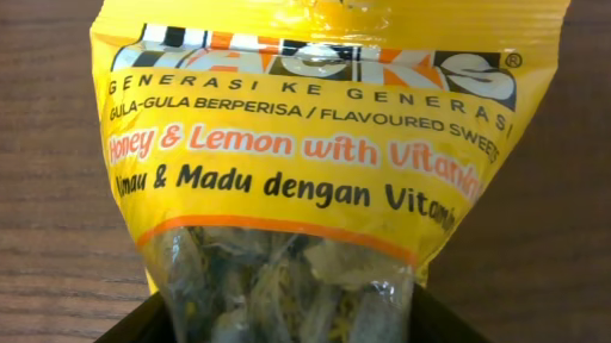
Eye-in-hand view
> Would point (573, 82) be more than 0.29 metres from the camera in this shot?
No
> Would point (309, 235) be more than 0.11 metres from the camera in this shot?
No
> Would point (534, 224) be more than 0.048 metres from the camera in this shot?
Yes
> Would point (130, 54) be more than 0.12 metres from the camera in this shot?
No
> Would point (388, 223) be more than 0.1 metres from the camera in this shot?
No
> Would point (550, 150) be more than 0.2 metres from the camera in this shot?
No
